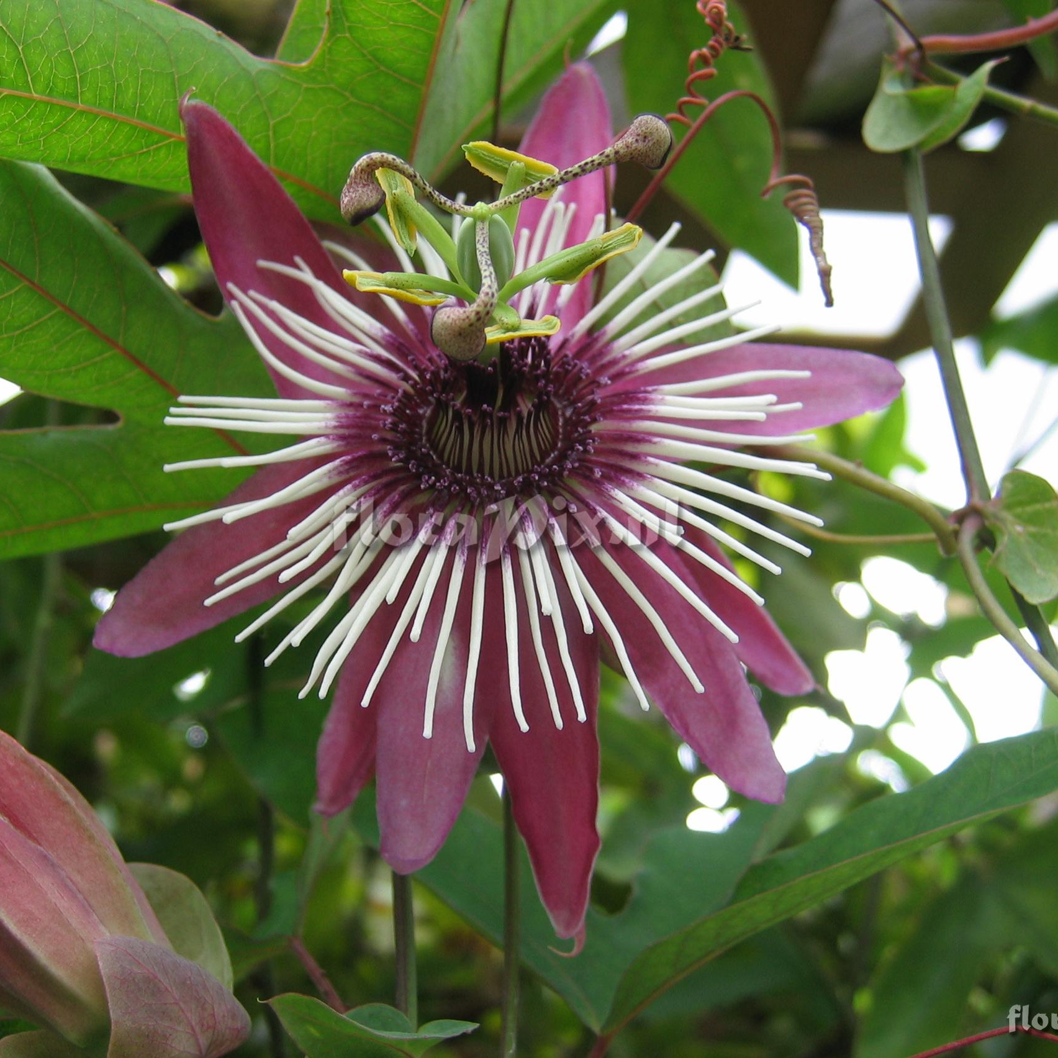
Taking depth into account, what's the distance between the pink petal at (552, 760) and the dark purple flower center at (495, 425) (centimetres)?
4.1 centimetres.

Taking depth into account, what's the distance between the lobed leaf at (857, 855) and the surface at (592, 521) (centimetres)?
4.7 centimetres.

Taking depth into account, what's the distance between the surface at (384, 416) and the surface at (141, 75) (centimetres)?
4.7 centimetres.

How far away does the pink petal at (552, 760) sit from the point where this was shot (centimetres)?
18.2 centimetres.

